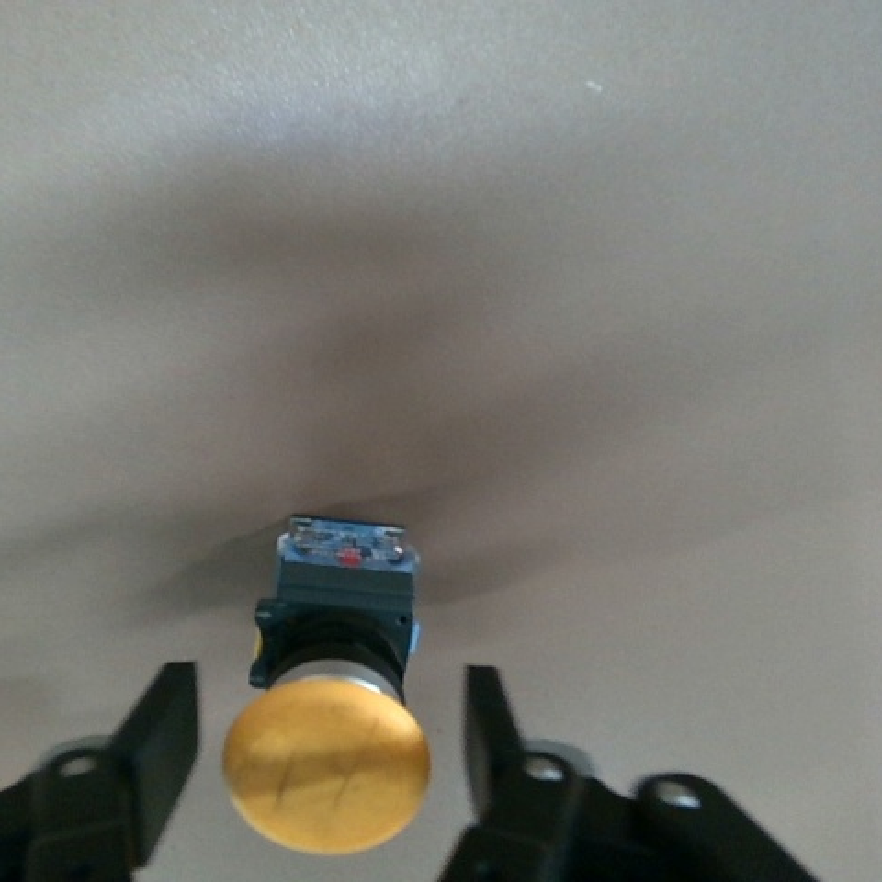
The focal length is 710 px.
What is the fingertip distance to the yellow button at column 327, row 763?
My estimate: 3.8 cm.
